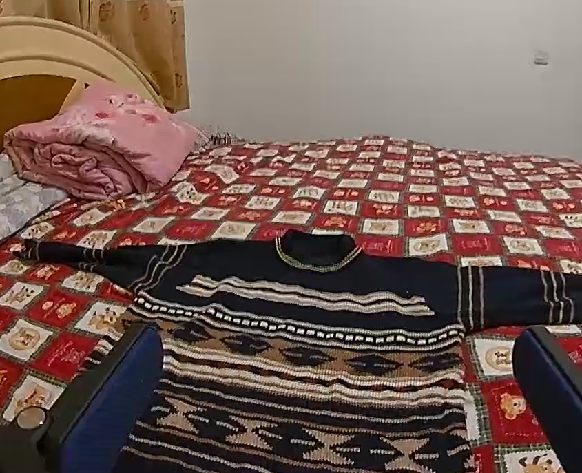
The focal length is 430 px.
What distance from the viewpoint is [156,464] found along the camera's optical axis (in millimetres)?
342

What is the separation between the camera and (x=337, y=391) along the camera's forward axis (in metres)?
0.432

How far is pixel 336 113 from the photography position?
232.2 cm

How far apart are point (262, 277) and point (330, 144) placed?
1.082m

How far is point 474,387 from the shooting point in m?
0.420

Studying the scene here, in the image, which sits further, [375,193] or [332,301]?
[375,193]

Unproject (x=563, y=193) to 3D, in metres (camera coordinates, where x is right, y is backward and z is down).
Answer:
(0.748, -0.990, -0.108)

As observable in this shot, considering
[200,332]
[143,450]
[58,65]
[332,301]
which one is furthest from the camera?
[58,65]

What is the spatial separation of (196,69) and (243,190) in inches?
57.05

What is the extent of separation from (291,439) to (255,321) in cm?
21.0

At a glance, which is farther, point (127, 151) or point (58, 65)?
point (58, 65)

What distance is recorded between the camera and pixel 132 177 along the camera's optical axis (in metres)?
1.088

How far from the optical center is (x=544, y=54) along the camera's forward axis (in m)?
1.969

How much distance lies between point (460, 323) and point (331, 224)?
41.4 centimetres

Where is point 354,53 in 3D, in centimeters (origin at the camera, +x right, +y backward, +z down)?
(33.8, -217.5, -101.4)

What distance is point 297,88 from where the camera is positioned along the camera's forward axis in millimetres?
2288

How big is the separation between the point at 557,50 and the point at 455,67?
0.663m

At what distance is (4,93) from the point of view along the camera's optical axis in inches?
39.62

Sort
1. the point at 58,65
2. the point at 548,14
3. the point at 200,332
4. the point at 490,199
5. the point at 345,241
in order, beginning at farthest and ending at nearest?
the point at 548,14 > the point at 58,65 > the point at 490,199 > the point at 345,241 > the point at 200,332

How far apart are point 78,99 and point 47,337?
1.078 metres

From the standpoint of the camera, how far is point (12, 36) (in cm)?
97.4

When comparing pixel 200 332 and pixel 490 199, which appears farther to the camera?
pixel 490 199

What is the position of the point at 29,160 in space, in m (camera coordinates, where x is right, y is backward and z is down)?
(-0.757, -1.038, -0.202)
